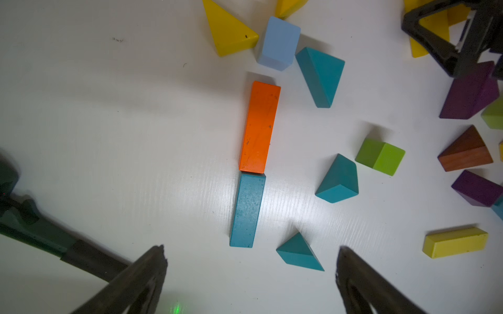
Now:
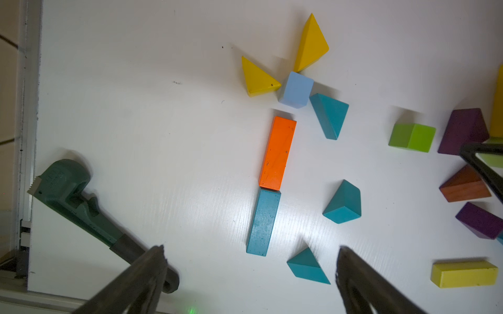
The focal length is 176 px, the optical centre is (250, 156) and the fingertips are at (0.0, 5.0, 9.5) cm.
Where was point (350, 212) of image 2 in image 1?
[346, 190]
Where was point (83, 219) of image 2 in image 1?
[17, 229]
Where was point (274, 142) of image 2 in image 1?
[254, 114]
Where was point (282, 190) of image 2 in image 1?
[267, 172]
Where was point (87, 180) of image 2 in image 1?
[14, 179]
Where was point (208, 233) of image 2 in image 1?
[184, 228]
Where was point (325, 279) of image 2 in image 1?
[319, 266]
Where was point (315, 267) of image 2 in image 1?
[308, 255]
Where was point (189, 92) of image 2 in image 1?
[138, 53]
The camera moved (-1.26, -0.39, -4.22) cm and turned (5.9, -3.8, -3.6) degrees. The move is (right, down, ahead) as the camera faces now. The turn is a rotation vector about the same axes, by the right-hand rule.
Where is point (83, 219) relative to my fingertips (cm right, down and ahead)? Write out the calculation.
Same point in image 1: (17, 229)
Lens distortion: small
Corrected for the turn = (17, 229) rotated by (-5.9, 3.8, 3.6) degrees = (33, 230)
Parallax in x = 33 - 83 = -50 px
Pixels from centre = 33 - 250 = -217 px
Depth = (focal length * move right - pixels from centre * move ahead) / parallax = (176 * (-1.26) - (-217) * (-4.22)) / (-50) = (-221.76 - 915.74) / (-50) = -1137.5 / (-50) = 22.8 cm
Right of the camera ~ -21.7 cm
Down from the camera ~ 7.8 cm
Offset = (right, down, depth) - fingertips = (-21.7, 7.8, 22.8) - (0.0, 5.0, 9.5) = (-21.7, 2.8, 13.3) cm
Between the fingers? no
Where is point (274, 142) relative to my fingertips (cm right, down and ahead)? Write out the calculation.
Same point in image 1: (254, 114)
Lens distortion: small
Corrected for the turn = (254, 114) rotated by (-5.9, 3.8, 3.6) degrees = (268, 133)
Parallax in y = 133 - 142 = -9 px, too small to triangulate
Depth ~ 22.8 cm
Right of the camera = (x - centre x) * depth / focal length = (274 - 250) * 22.8 / 176 = 3.1 cm
Down from the camera = (y - centre y) * depth / focal length = (142 - 156) * 22.8 / 176 = -1.8 cm
Offset = (right, down, depth) - fingertips = (3.1, -1.8, 22.8) - (0.0, 5.0, 9.5) = (3.1, -6.8, 13.3) cm
Between the fingers? no
